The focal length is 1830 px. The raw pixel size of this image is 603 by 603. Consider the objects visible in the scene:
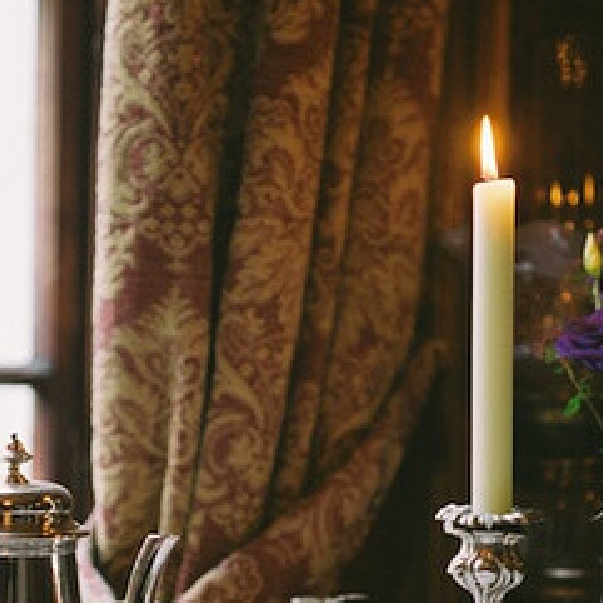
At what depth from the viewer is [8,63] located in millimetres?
1702

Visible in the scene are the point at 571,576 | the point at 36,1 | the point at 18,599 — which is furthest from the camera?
the point at 36,1

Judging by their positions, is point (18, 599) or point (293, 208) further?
point (293, 208)

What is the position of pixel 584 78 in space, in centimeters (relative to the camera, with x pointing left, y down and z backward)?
(-25, -20, -165)

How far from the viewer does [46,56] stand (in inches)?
67.4

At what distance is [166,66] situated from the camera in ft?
5.06

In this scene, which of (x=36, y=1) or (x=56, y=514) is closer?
(x=56, y=514)

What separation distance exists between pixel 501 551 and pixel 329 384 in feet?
1.62

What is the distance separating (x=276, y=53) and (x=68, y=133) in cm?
25

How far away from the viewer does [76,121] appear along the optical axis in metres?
1.72

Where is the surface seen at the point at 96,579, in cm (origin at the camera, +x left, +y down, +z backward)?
(17, 23, -152)

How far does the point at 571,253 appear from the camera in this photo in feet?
5.06

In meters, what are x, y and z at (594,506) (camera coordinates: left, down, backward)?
(-0.24, 0.17, -1.49)

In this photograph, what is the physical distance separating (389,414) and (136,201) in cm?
30

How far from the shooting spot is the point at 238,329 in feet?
5.07

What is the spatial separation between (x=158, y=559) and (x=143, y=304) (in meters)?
0.43

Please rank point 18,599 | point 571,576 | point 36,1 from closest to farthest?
1. point 18,599
2. point 571,576
3. point 36,1

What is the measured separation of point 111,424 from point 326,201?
273mm

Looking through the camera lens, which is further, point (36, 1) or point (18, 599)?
point (36, 1)

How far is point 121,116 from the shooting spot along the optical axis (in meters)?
1.55

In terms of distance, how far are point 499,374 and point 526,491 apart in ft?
1.30

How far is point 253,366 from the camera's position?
1.55m

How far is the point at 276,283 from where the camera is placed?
1.56m
